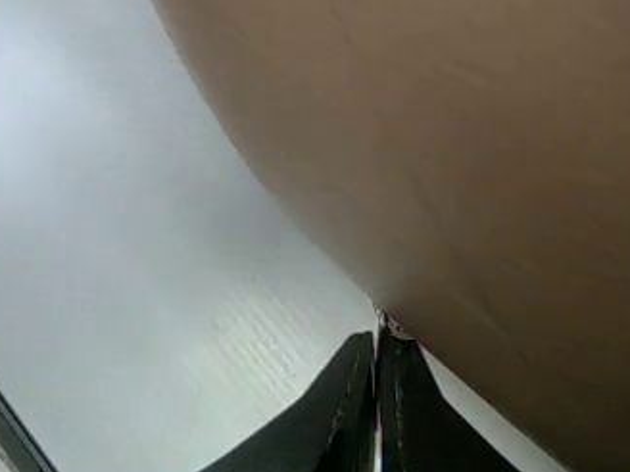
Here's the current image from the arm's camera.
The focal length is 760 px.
(1) Work out whether the spot at pixel column 29, row 198 or the spot at pixel column 283, row 405 is the more distant one.
Solution: The spot at pixel column 29, row 198 sits farther back.
(2) How much distance separates the camera from the spot at pixel column 123, row 375?
Solution: It's roughly 26.5 cm from the lens.
(3) Checking: how far is the spot at pixel column 52, row 409 from my camera right now?
Solution: Approximately 27.0 cm.
